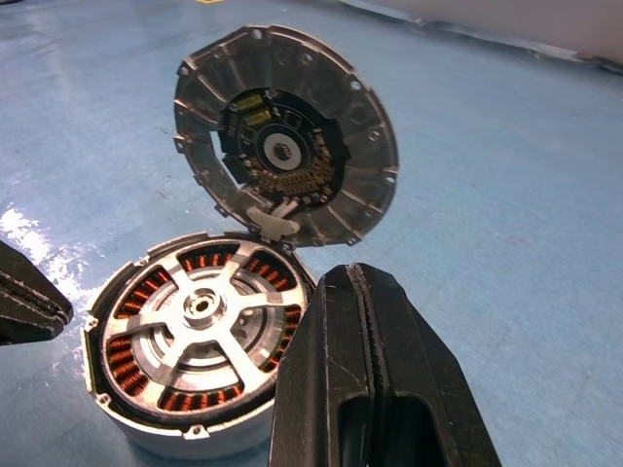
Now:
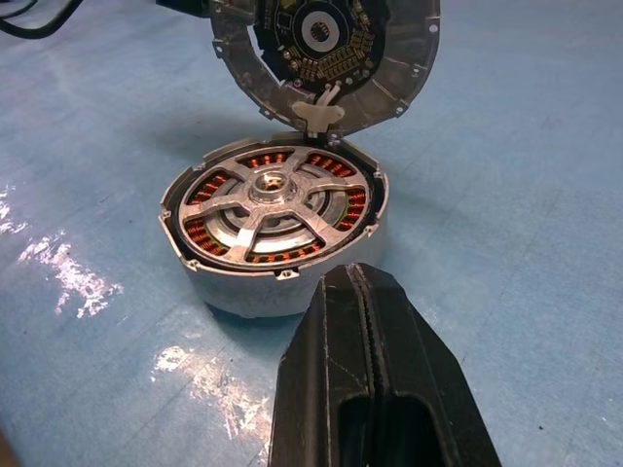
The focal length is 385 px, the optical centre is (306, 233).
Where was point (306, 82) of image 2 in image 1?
[264, 191]
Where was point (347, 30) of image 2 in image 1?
[308, 157]
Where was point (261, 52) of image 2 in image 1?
[223, 154]
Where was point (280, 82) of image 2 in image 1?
[239, 185]
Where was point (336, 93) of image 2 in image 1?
[292, 209]
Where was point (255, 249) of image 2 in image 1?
[175, 385]
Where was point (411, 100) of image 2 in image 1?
[364, 234]
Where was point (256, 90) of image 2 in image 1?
[214, 188]
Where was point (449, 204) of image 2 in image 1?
hidden
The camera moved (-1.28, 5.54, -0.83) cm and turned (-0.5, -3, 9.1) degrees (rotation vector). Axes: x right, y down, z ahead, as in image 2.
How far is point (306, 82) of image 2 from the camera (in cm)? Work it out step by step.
In image 1: (264, 191)
Lens distortion: small
With the camera's turn undone = (264, 191) rotated by (0.5, 3, -9.1) degrees = (278, 193)
Parallax in y = 193 - 82 = 111 px
Pixels from centre = 193 - 233 = -40 px
Depth = (focal length * move down - pixels from centre * move ahead) / parallax = (385 * 5.54 - (-40) * (-0.83)) / 111 = (2132.9 - 33.2) / 111 = 2099.7 / 111 = 18.9 cm
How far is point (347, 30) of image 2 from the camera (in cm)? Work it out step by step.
In image 1: (308, 157)
Lens distortion: small
With the camera's turn undone = (308, 157) rotated by (0.5, 3, -9.1) degrees = (316, 152)
Parallax in y = 152 - 30 = 122 px
Pixels from centre = 152 - 233 = -81 px
Depth = (focal length * move down - pixels from centre * move ahead) / parallax = (385 * 5.54 - (-81) * (-0.83)) / 122 = (2132.9 - 67.23) / 122 = 2065.67 / 122 = 16.9 cm
